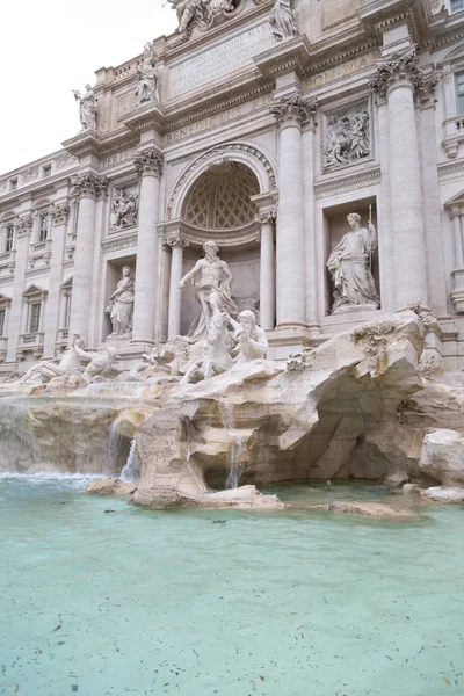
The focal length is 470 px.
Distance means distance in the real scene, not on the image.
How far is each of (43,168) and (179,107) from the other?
9.37 metres

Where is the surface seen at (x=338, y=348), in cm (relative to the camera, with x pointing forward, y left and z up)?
(714, -160, -1)

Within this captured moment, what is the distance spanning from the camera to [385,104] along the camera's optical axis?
13102mm

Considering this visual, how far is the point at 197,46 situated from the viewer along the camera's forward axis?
17.5 metres

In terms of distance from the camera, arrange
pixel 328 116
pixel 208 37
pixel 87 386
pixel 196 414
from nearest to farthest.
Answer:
pixel 196 414 → pixel 87 386 → pixel 328 116 → pixel 208 37

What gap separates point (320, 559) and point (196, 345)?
10.7 m

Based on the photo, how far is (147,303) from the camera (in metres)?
16.4

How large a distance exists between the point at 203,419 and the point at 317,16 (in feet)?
47.3

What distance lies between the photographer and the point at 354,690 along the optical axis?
1971mm

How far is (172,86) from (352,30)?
732 cm

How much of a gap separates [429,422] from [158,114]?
47.8ft

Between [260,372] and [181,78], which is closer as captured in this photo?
[260,372]

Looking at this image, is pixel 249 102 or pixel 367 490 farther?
pixel 249 102

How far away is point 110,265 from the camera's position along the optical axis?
18.7 m

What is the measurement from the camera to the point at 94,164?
63.0ft

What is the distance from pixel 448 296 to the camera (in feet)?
38.9

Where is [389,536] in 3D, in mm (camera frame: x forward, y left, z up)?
(4234, -1408, -1688)

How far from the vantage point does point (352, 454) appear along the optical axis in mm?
8227

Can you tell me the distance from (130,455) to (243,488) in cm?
238

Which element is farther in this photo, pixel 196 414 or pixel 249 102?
pixel 249 102

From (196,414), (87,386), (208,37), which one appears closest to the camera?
(196,414)

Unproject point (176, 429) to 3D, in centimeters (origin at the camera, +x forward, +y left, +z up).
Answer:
(651, 76, -113)

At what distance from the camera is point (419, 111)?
1293 cm
